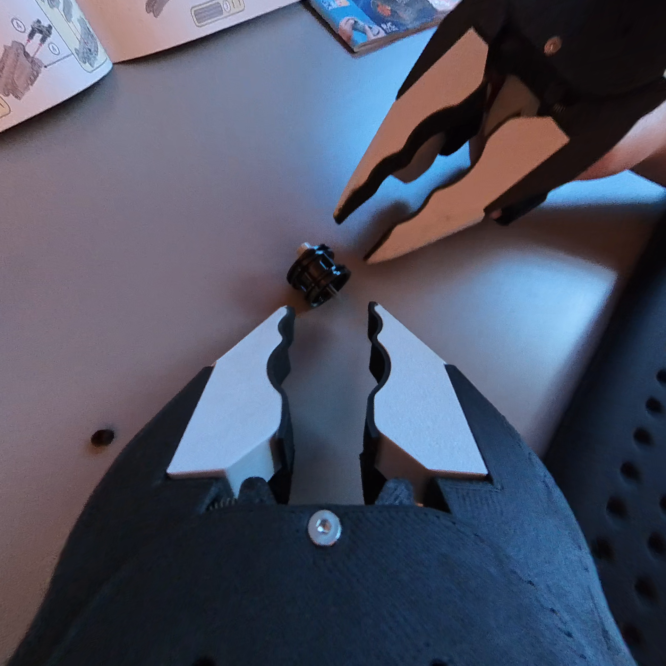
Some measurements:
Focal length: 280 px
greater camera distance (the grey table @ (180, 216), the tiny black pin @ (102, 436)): The grey table
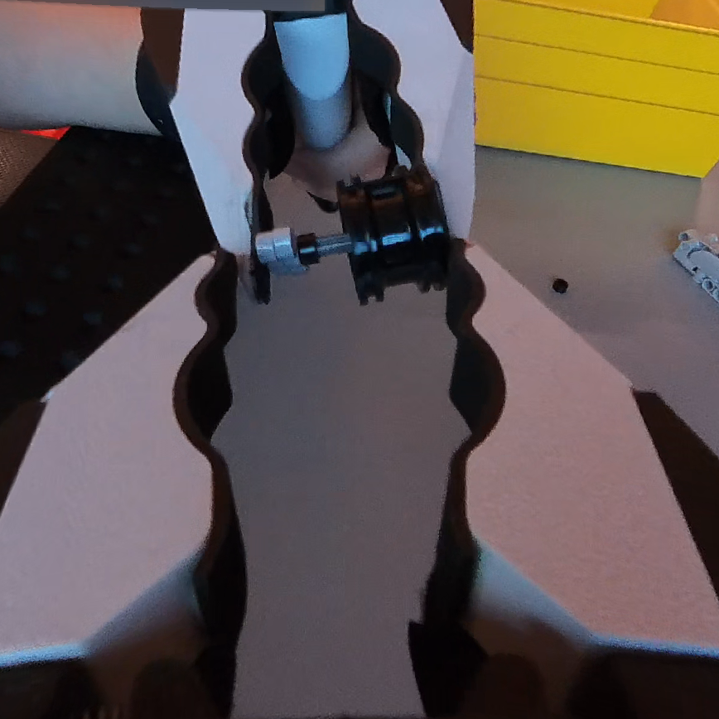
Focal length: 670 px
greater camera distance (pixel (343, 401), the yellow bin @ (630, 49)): The yellow bin @ (630, 49)
